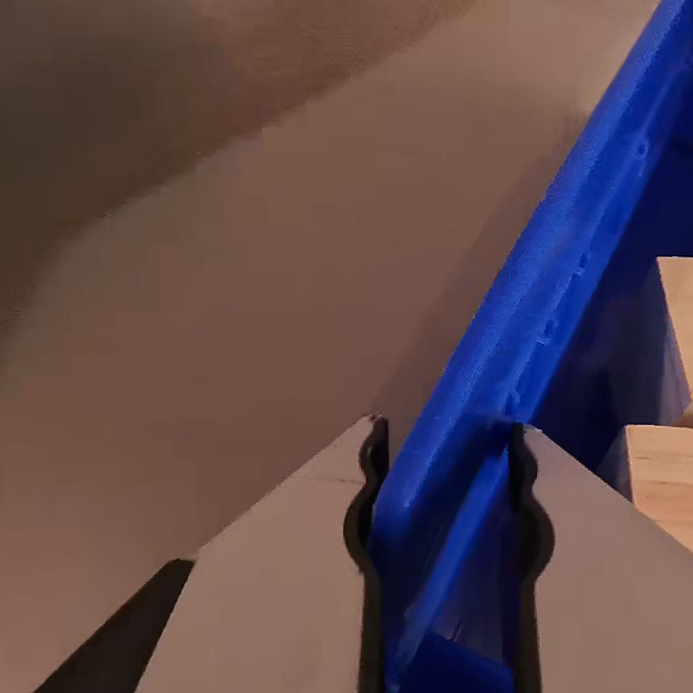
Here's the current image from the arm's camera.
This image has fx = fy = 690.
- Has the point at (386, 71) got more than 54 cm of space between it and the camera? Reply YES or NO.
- NO
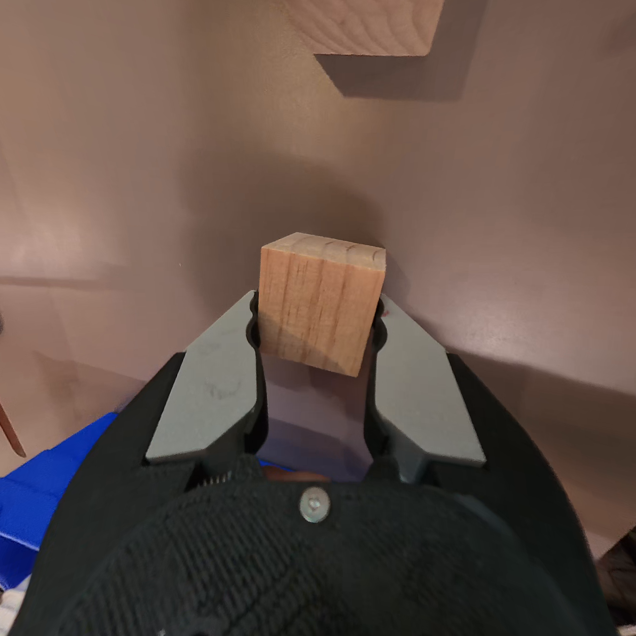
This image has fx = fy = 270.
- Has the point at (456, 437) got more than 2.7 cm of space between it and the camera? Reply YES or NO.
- YES
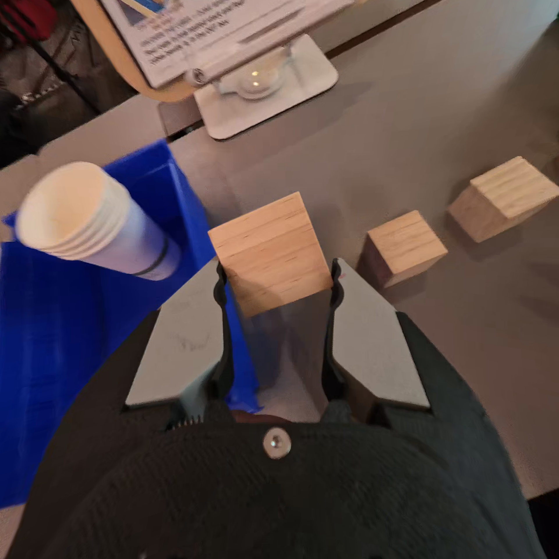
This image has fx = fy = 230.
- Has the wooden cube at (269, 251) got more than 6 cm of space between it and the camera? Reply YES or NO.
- YES
